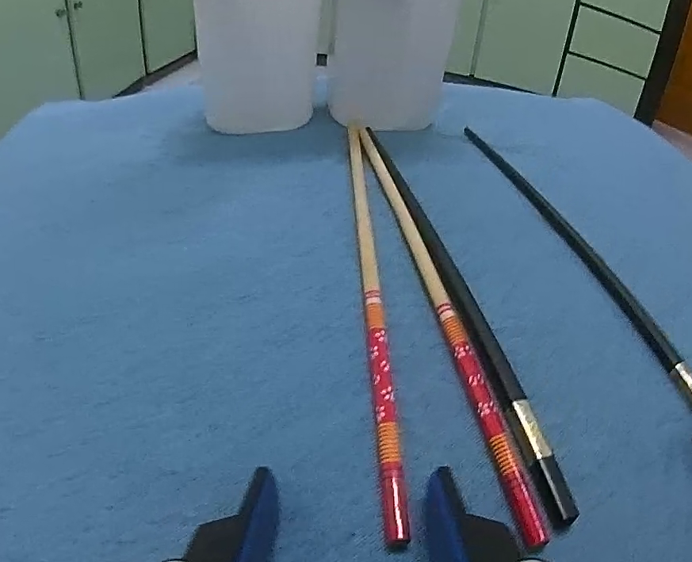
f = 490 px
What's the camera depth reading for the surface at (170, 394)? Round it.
0.14 m.
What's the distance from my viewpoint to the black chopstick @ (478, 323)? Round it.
0.17 m.
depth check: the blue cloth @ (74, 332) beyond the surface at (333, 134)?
Nope.
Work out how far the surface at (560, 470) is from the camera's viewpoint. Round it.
0.13 m.
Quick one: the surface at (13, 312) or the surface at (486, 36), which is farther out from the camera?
The surface at (486, 36).
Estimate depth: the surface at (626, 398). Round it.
0.15 m.
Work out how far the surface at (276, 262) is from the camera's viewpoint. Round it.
0.19 m.
